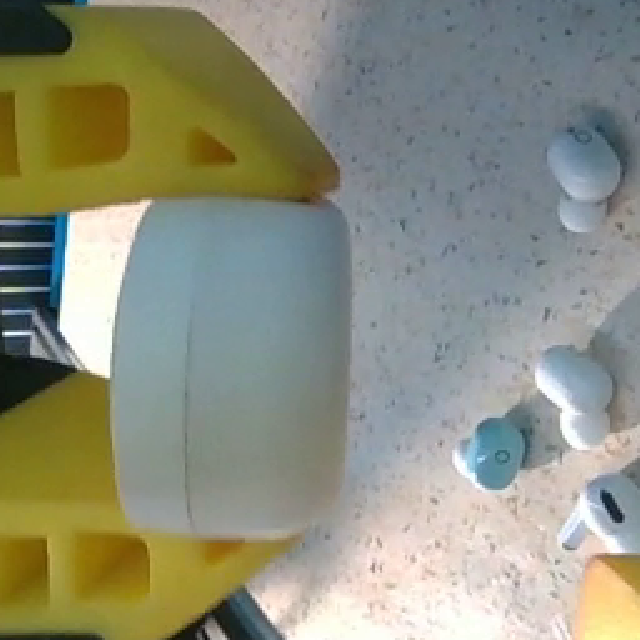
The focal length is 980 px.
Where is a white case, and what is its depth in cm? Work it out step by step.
Position in the image: (226, 358)
Edge pixels: (224, 538), (235, 201)
Span in pixels = √((235 - 224)² + (538 - 201)²) = 337 px
Physical span ≈ 3.9 cm
Distance from the camera = focal length × physical span / span in pixels = 980 × 3.9 / 337 = 11.3 cm
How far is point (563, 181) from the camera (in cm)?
25.4
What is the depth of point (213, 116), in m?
0.12
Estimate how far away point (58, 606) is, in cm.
12.8
